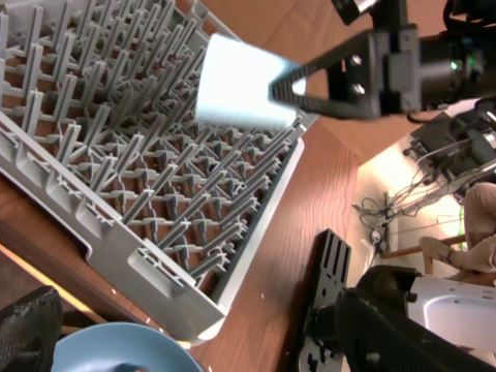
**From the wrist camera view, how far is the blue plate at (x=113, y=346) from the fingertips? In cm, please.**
27.1

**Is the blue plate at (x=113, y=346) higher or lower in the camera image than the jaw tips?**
lower

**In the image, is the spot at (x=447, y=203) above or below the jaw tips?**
above

